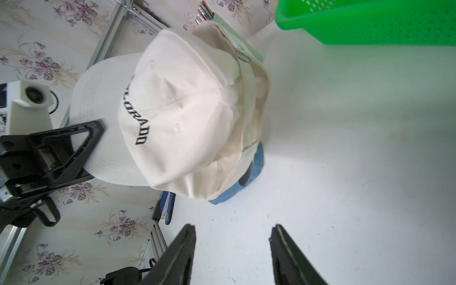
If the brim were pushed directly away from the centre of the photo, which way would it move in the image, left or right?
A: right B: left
B
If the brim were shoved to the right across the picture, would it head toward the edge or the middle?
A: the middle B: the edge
A
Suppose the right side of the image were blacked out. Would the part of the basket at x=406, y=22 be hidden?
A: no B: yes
B
